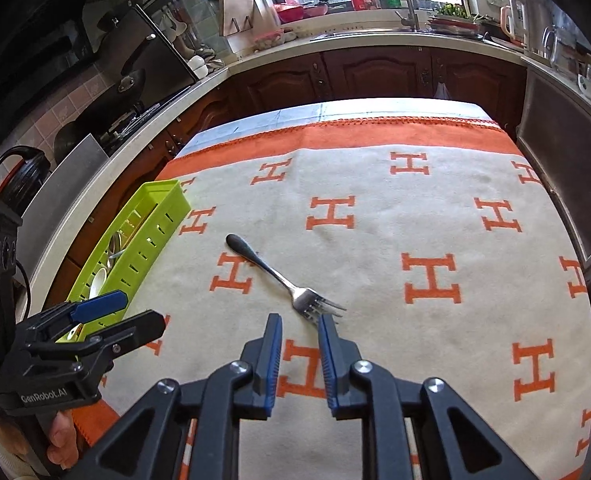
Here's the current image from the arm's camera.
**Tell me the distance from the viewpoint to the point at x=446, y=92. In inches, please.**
22.9 inches.

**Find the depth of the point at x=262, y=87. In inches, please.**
Close to 30.5 inches.

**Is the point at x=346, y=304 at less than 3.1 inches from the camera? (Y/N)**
N.

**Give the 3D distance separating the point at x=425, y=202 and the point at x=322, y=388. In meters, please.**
Around 0.189 meters, point to point.

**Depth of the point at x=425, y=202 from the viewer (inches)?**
Approximately 8.3 inches.

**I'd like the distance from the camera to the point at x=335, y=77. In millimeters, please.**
685 millimeters or so.

